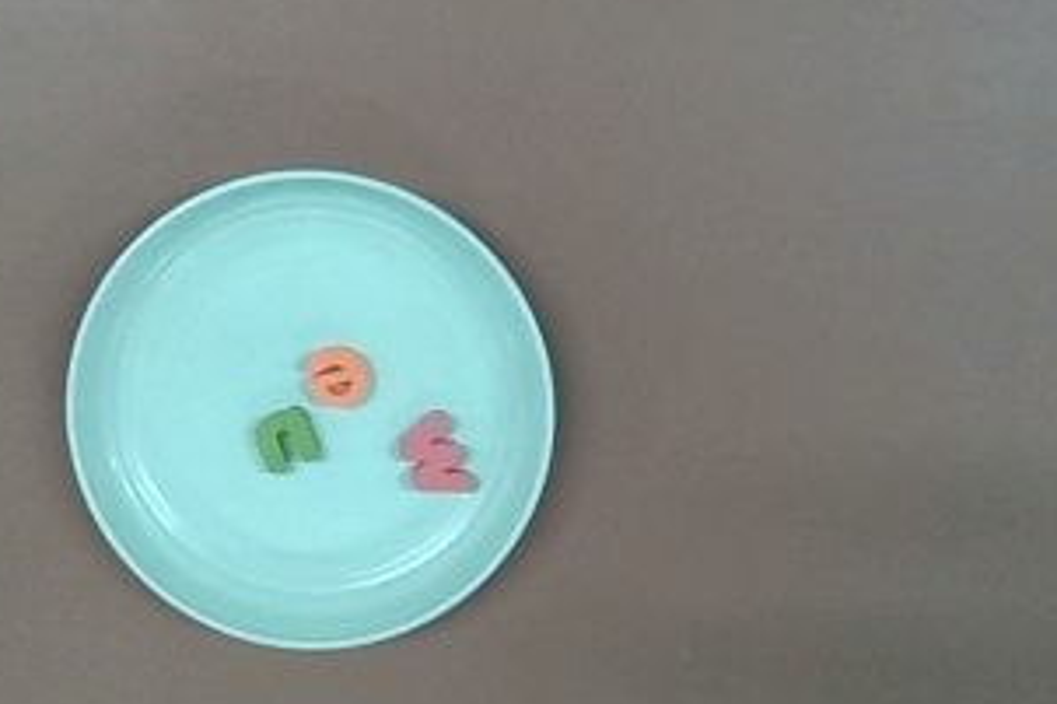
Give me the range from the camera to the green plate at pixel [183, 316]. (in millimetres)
565mm
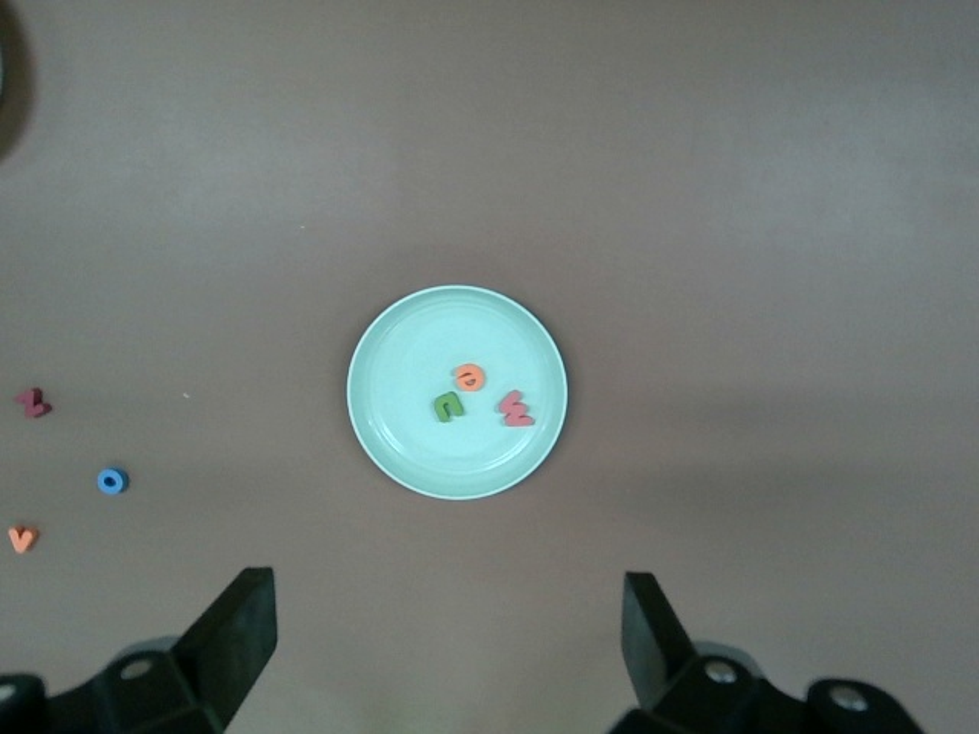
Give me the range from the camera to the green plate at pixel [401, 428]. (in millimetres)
560mm
